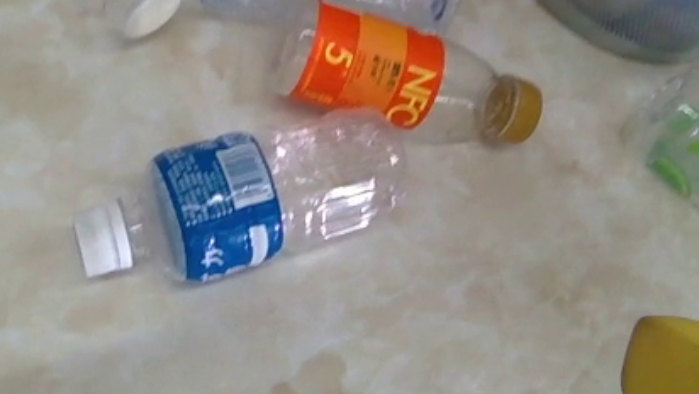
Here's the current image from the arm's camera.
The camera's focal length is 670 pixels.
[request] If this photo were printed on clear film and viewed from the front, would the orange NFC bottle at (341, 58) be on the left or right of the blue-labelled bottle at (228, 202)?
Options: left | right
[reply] right
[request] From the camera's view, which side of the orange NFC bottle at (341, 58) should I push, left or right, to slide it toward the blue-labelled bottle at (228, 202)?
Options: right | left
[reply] right
